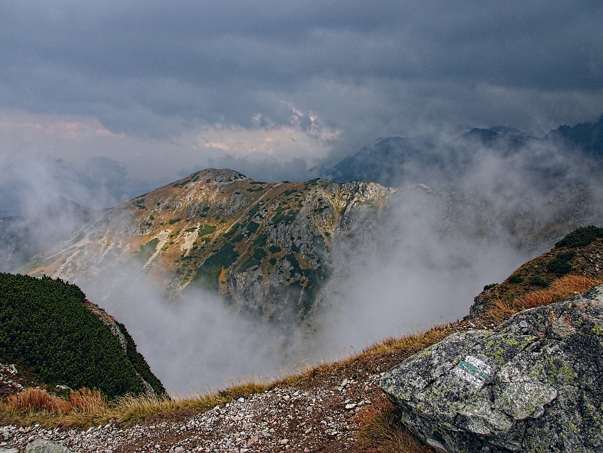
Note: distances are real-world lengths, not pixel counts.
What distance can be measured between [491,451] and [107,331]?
22169 mm

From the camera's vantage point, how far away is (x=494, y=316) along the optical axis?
418 inches

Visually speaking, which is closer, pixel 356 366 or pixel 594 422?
pixel 594 422

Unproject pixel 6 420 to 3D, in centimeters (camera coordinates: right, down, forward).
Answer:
(-869, 571, 888)

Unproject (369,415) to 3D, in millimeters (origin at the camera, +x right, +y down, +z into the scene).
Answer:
(1543, 4312, 7083)

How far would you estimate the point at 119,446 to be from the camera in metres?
7.84

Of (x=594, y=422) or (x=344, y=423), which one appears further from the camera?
(x=344, y=423)

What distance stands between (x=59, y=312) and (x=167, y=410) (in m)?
14.7

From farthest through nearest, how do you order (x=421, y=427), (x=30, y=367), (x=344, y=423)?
1. (x=30, y=367)
2. (x=344, y=423)
3. (x=421, y=427)

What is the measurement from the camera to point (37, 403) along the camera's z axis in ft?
31.9

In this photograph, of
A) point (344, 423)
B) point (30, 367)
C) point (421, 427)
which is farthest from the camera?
point (30, 367)

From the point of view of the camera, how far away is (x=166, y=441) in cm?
779

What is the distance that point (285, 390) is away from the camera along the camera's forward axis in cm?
916

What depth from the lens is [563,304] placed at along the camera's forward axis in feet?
21.5

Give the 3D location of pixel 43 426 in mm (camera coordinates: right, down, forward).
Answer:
(-7432, 5725, 8689)

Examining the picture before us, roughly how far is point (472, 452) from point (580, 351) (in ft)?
8.26

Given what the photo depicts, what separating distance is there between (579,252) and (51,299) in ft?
122

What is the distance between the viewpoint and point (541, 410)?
498 cm

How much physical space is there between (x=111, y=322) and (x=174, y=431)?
18088mm

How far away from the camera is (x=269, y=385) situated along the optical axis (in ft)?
31.6

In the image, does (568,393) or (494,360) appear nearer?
(568,393)

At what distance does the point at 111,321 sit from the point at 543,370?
26084 mm

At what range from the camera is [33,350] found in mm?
15002
